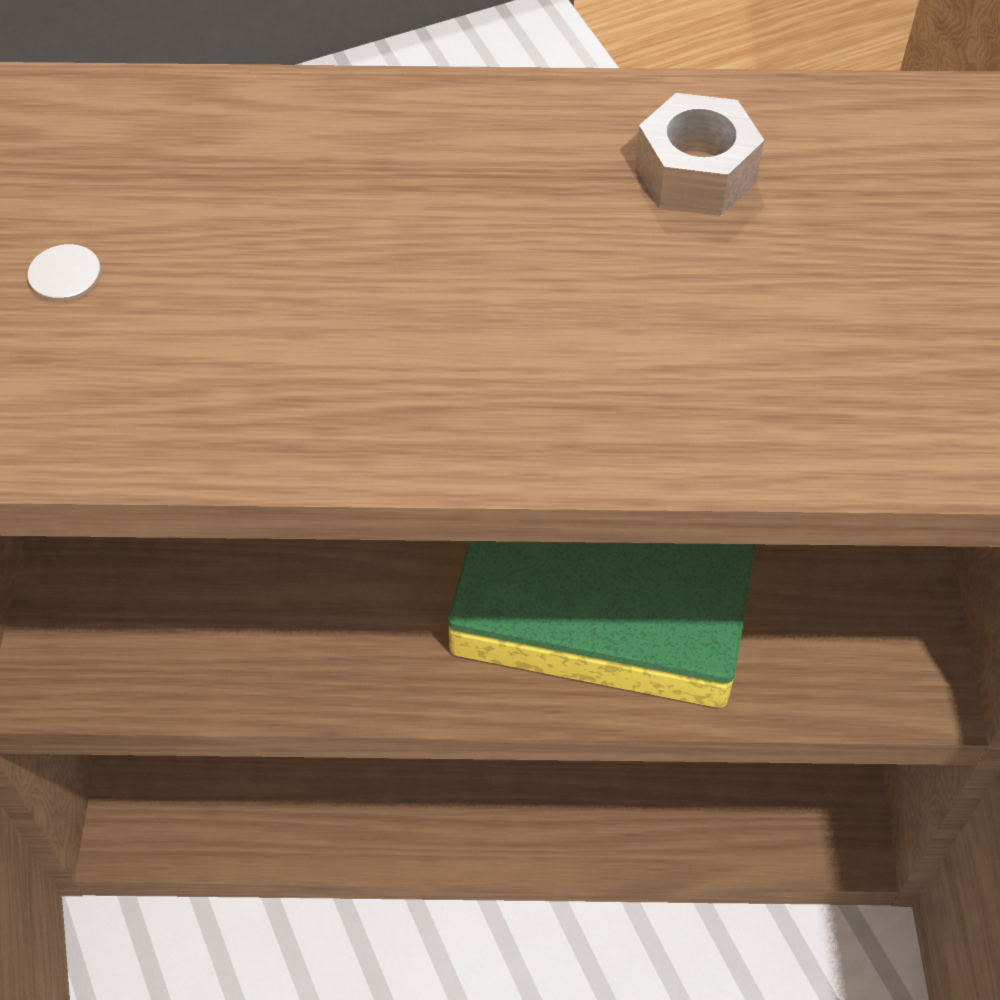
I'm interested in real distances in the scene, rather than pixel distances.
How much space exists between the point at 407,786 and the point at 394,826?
19mm

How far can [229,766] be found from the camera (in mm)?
661

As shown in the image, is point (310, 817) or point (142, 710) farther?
point (310, 817)

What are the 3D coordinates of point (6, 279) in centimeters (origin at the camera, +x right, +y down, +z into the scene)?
(-14.3, -6.4, 44.8)

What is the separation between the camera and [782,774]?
659 mm

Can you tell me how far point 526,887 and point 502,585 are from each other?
0.169m

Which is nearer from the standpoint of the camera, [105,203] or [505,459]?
[505,459]

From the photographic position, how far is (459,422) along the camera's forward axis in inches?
16.51

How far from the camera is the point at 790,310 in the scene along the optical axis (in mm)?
442

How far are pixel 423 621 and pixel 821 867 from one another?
0.700ft

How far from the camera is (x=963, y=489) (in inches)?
16.04

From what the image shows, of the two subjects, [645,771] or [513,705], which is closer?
[513,705]

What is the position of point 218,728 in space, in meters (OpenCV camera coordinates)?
(-0.094, 0.077, 0.519)

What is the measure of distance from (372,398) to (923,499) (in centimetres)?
14.9

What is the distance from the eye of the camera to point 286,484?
408mm

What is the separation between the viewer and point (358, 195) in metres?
0.468

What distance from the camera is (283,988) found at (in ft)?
2.045
